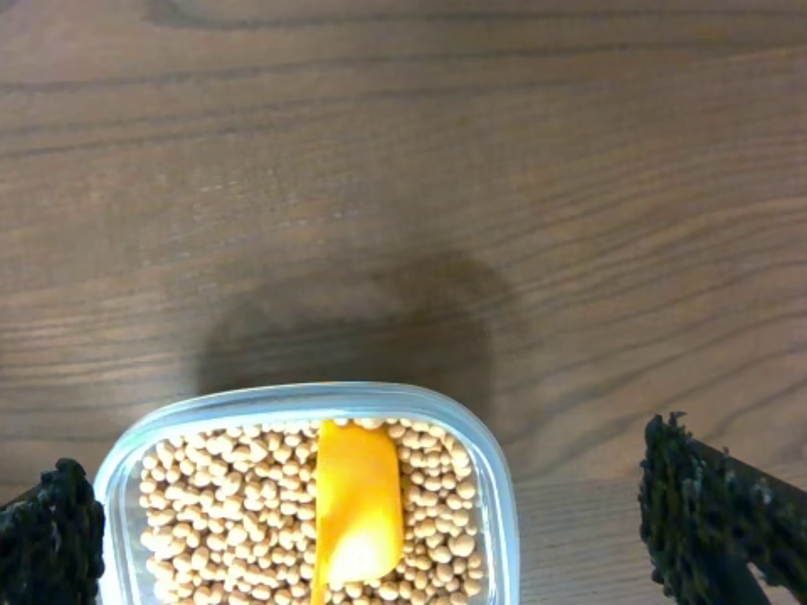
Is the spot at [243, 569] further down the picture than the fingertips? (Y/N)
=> Y
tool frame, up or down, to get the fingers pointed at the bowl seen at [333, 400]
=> down
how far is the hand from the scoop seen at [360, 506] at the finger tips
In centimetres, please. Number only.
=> 11.9
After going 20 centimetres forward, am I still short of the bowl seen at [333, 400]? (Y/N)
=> N
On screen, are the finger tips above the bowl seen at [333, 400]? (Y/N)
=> N
